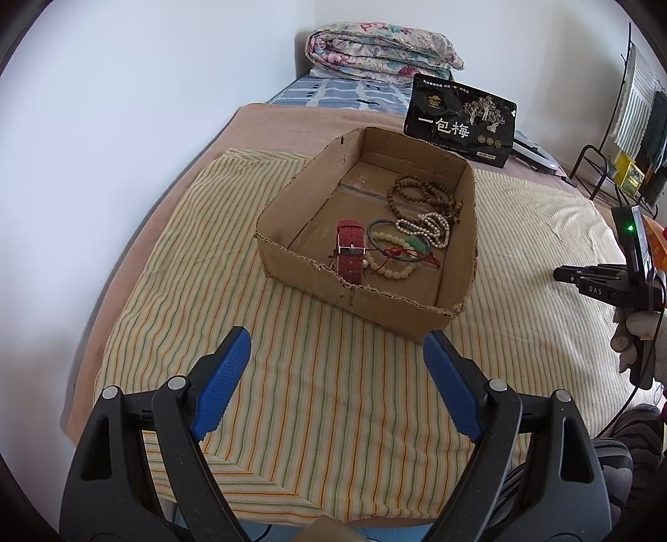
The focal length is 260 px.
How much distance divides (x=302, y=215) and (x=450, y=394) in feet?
0.741

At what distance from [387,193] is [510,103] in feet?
1.264

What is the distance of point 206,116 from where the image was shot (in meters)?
0.404

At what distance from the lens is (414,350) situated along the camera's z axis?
7.98 inches

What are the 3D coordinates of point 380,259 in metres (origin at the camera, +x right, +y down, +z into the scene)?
(0.045, -0.004, 0.248)

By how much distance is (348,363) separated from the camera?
0.192 meters

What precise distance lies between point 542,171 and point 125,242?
88.9 cm

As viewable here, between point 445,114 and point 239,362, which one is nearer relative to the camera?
point 239,362

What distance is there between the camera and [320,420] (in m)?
0.161

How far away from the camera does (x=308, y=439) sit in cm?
15.2

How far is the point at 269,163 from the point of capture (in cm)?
36.5

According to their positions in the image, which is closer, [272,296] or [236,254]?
[272,296]

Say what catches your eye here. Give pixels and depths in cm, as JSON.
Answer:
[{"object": "cardboard box", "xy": [400, 309], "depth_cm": 17.0}, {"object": "red watch", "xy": [349, 250], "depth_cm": 18.8}]

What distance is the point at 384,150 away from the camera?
13.79 inches

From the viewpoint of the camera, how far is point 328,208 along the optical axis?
0.985ft

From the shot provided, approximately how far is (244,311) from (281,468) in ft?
0.447

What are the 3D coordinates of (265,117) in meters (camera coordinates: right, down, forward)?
(-0.157, -0.330, 0.502)

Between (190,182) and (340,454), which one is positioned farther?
(190,182)
